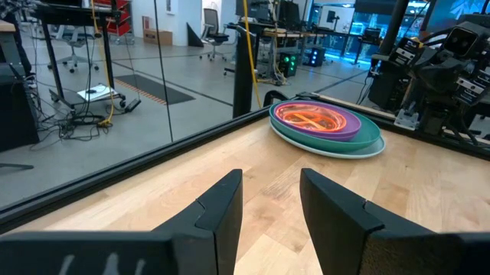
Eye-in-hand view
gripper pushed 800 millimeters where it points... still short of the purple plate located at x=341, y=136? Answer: nope
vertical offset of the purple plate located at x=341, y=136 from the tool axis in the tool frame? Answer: The gripper should go 106 millimeters down.
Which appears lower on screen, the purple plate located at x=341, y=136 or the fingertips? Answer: In the picture, the fingertips appear lower than the purple plate located at x=341, y=136.
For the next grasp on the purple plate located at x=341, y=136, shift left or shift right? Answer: My answer: right.
